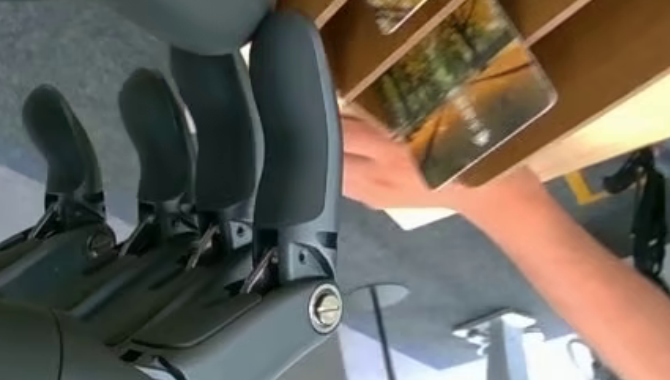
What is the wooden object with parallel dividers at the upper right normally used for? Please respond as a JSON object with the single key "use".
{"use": "holding and separating items"}

please estimate depth for the card at 461,79
(in meters)
0.224 metres.

Depth reading at pixel 442,59, in meters?
0.229 metres.

Straight-line distance, the card at 461,79 to pixel 442,59, in meters?
0.010 metres.

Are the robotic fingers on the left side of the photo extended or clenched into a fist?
Extended

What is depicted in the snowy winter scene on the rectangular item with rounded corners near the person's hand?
It is not a winter scene; it shows autumn trees.

